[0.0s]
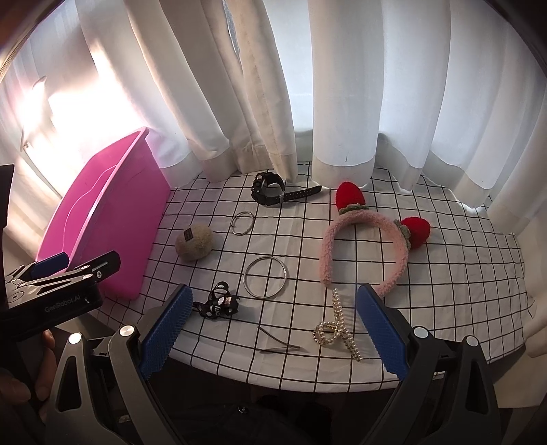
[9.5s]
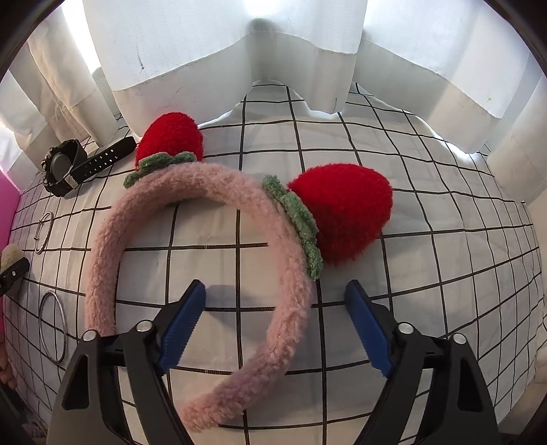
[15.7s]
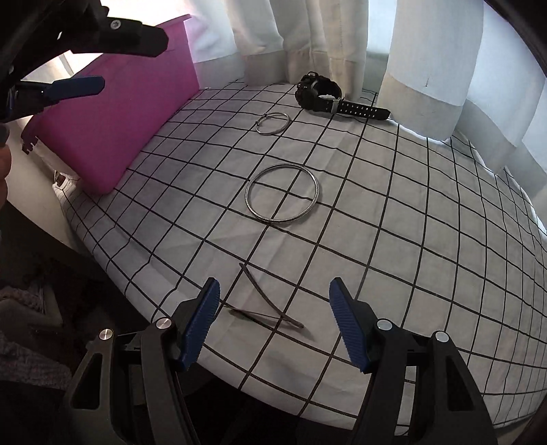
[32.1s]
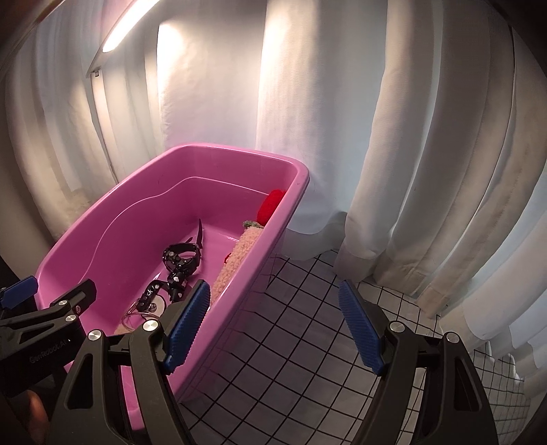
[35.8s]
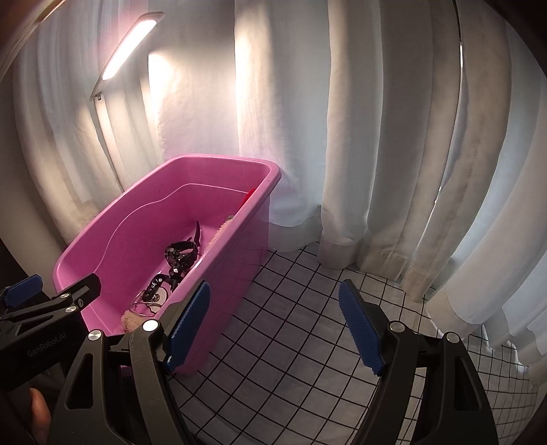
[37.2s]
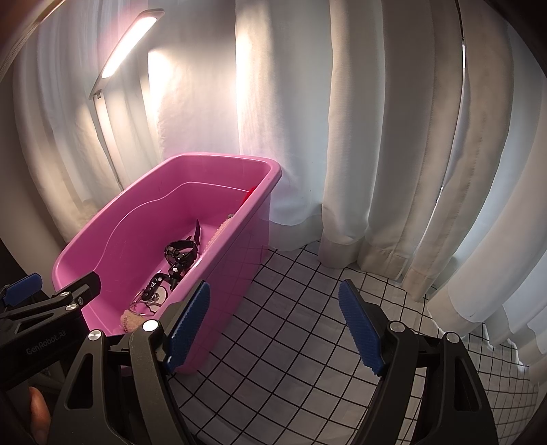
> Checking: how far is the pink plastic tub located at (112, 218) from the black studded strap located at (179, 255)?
~5.9 inches
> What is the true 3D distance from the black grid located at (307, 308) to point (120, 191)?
23.1 inches
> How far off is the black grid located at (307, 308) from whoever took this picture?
That's 13.6 inches.
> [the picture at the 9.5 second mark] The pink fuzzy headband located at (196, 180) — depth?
Somewhere near 4.5 inches.
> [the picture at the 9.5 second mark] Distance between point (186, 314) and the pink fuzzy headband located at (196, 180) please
About 2.9 inches apart.
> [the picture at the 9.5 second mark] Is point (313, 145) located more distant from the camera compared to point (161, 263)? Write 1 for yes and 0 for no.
1
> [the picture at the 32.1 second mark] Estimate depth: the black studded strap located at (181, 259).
About 13.0 inches.
